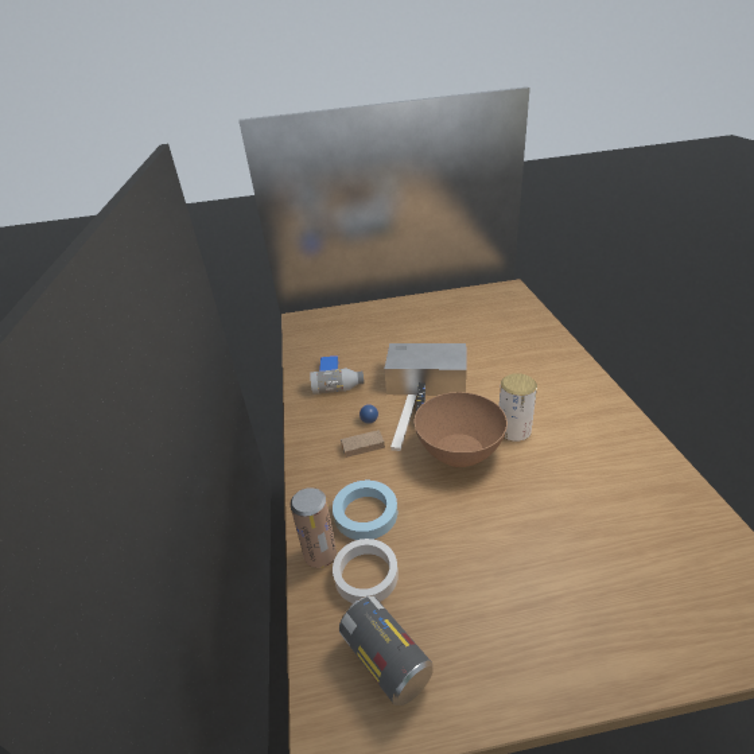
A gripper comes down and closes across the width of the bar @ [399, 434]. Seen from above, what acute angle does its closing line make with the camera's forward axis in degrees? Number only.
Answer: 76
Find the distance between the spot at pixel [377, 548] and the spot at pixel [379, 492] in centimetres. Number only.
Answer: 11.5
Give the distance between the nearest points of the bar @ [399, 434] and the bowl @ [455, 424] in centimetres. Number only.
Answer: 5.1
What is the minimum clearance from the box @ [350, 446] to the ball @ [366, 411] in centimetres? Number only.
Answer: 3.2
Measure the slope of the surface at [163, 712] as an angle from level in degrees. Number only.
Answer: 90
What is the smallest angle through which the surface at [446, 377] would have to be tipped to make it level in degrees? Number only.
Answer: 90
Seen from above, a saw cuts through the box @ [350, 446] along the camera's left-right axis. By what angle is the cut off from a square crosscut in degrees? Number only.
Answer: 78
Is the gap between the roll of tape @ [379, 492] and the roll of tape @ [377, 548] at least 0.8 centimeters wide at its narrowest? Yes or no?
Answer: yes
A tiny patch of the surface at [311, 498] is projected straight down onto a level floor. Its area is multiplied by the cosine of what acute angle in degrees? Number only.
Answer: 0
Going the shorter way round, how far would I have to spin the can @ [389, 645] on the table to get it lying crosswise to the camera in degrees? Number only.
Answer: 52
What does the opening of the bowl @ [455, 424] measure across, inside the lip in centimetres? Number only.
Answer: 16.5
